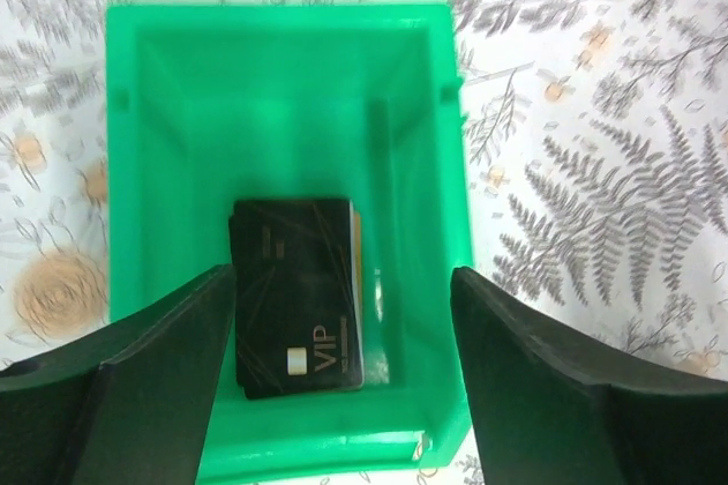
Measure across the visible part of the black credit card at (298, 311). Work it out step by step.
True size ~ 8.9 cm
Edge pixels: (293, 199), (302, 393)
Size in pixels = sqrt((302 - 293)**2 + (393 - 199)**2) = 194 px
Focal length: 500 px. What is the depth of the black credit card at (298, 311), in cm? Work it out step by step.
Depth = focal length * true size / size in pixels = 500 * 8.9 / 194 = 22.9 cm
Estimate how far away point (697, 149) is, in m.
0.271
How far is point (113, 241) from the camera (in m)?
0.160
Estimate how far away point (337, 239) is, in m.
0.233
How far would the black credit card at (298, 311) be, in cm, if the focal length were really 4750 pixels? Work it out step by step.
Depth = focal length * true size / size in pixels = 4750 * 8.9 / 194 = 217.9 cm
